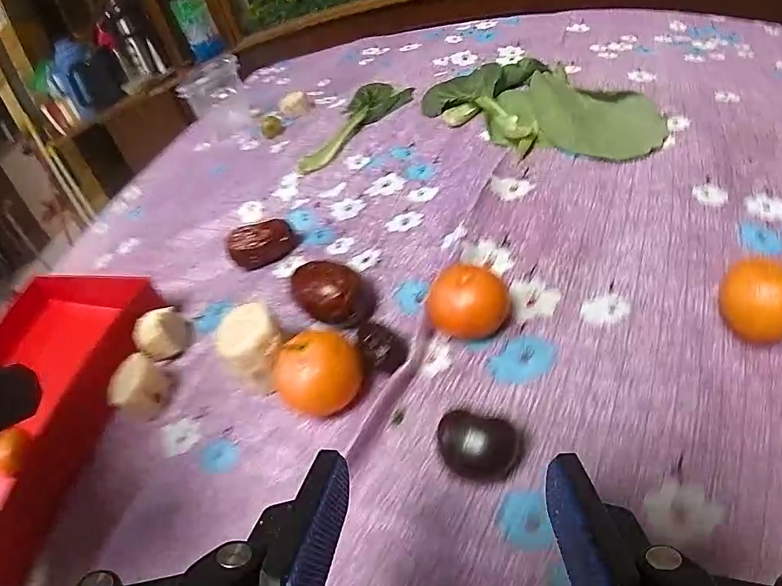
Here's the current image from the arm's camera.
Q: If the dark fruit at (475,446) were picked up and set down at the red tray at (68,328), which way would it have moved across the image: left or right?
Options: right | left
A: left
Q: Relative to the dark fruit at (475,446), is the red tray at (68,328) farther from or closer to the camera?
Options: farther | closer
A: farther
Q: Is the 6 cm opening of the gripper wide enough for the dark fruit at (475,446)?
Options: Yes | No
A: Yes
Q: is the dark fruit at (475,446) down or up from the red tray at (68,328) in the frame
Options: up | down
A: down
